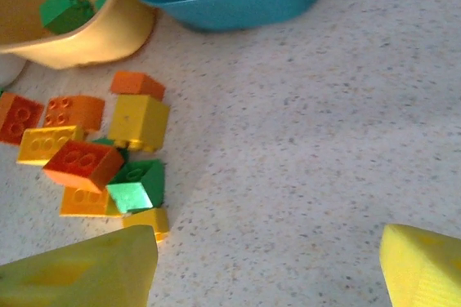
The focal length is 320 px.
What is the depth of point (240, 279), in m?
0.224
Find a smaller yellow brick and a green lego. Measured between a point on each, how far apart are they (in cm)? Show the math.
Smaller yellow brick: pixel (155, 217), depth ≈ 24.1 cm
Green lego: pixel (136, 188), depth ≈ 23.9 cm
Offset across the image ≈ 2.6 cm
Depth offset = 24.1 − 23.9 = 0.2 cm
Total distance = √(offset across the image² + depth offset²) = √(2.6² + 0.2²) = 2.6 cm
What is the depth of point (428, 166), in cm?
20.9
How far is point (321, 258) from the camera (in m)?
0.212
